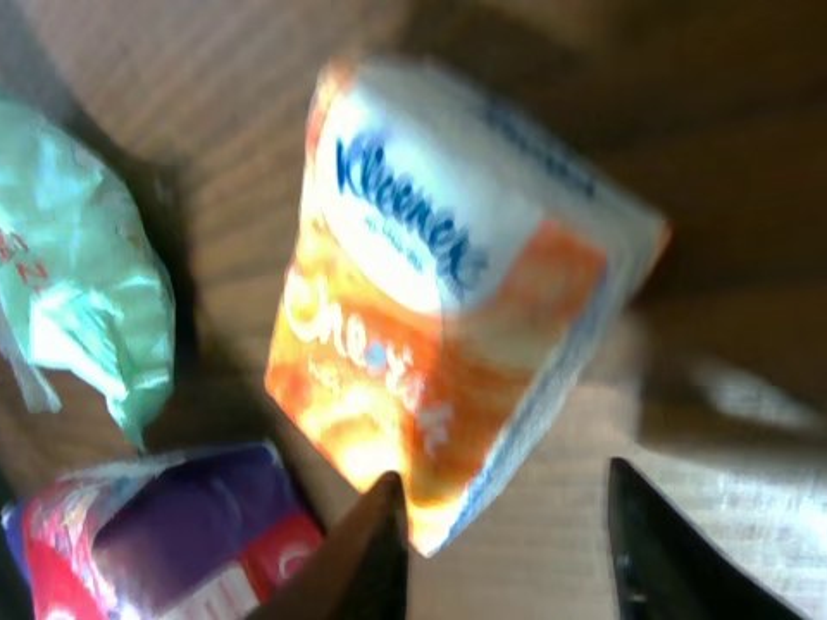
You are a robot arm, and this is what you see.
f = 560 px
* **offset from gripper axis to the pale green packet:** 0.125m left; 0.030m up.
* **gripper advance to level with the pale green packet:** 0.077m.
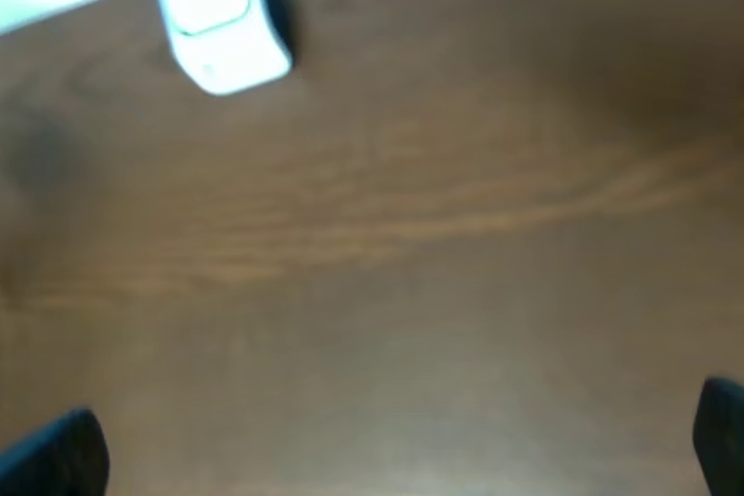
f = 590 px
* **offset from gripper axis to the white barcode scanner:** 0.130m left; 0.005m up.
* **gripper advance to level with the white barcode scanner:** 0.430m.
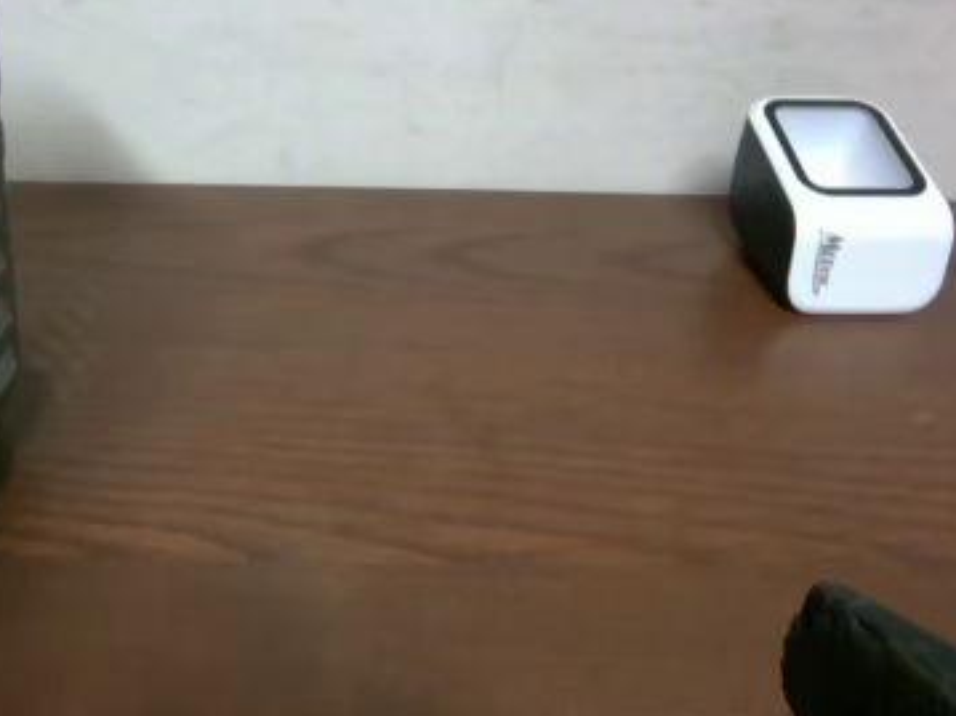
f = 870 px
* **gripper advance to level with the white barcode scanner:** 0.352m.
